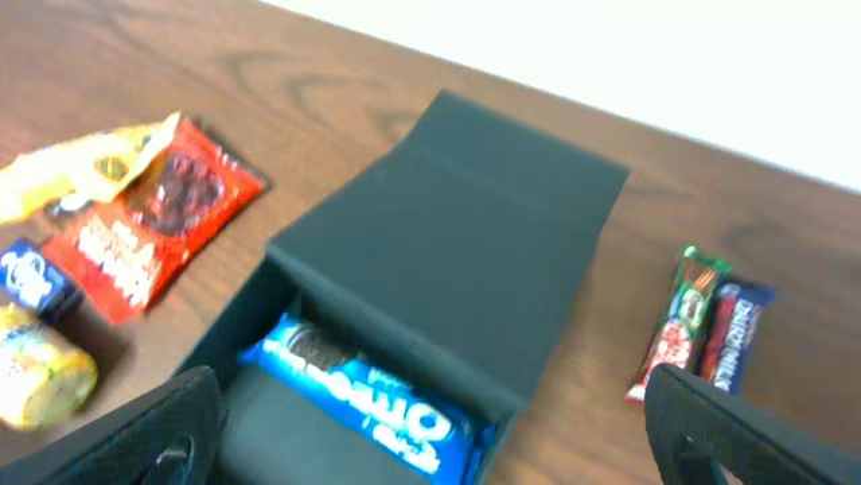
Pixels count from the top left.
When the red foil packet at (129, 243) and the blue Oreo pack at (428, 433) are slid together sideways, which edge of the blue Oreo pack makes contact, right or left?

left

Working rightmost-first in the camera view, which should be grasped before the other, the red foil packet at (129, 243) or the blue Oreo pack?

the blue Oreo pack

With image rows numbered from the top starting at zero, is the row number of the red foil packet at (129, 243) larger than that of the blue Oreo pack?

no

